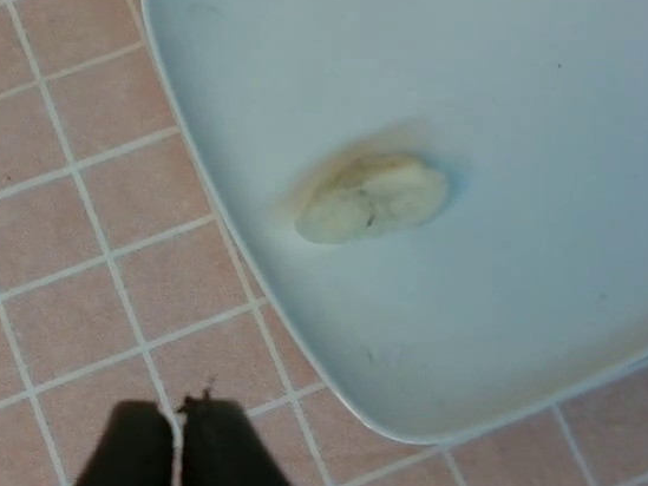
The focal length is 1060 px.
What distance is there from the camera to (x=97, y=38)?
0.431m

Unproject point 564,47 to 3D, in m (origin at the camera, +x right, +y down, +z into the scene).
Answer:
(0.098, -0.081, 0.463)

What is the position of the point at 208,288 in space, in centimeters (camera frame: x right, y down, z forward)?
(-4.6, 1.8, 42.2)

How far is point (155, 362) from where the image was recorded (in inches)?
16.24

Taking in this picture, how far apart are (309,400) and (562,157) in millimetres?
144

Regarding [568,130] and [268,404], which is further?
[568,130]

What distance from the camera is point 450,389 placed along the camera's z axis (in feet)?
1.402

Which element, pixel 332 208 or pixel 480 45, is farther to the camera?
pixel 480 45

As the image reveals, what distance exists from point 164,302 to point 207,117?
7.7 cm

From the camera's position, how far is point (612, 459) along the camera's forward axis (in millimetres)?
441

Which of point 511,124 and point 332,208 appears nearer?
point 332,208

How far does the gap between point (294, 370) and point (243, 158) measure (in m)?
0.087

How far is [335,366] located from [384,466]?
0.044m

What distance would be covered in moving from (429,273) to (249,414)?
91 mm

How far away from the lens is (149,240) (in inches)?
16.55

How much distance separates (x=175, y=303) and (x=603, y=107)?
0.637ft

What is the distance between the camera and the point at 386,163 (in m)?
0.420

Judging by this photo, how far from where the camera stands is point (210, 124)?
427 mm

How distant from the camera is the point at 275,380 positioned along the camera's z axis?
42.1 centimetres

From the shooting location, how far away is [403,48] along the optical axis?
0.449 metres

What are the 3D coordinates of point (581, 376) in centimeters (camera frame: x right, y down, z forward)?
(9.7, 5.1, 43.5)
